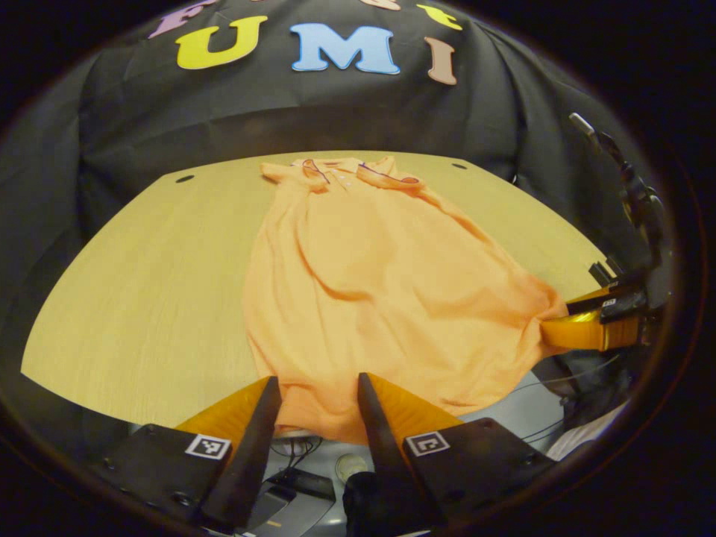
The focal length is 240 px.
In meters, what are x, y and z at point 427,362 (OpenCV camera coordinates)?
(0.059, 0.084, 0.174)

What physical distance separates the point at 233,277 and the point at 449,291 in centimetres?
22.7

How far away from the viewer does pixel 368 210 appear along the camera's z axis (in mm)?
360

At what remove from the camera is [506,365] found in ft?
0.550

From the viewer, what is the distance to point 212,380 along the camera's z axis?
5.39 inches

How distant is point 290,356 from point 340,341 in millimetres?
42

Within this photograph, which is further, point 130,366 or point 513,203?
point 513,203

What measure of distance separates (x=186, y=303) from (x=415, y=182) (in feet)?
1.359

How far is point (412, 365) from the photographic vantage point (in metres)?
0.172

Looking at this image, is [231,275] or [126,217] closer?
[231,275]

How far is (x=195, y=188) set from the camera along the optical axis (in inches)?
17.58

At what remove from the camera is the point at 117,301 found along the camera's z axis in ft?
0.553

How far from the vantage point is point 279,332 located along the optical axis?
178mm

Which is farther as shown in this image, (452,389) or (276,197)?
(276,197)

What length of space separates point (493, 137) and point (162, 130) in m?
1.299

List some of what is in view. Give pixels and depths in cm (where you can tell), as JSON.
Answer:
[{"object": "wooden table", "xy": [153, 298], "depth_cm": 18.6}, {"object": "floor", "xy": [327, 459]}, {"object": "orange polo shirt", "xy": [377, 283], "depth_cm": 23.4}]

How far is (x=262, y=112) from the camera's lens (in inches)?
22.45

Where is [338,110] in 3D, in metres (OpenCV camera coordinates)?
(-0.035, -0.602, 0.637)
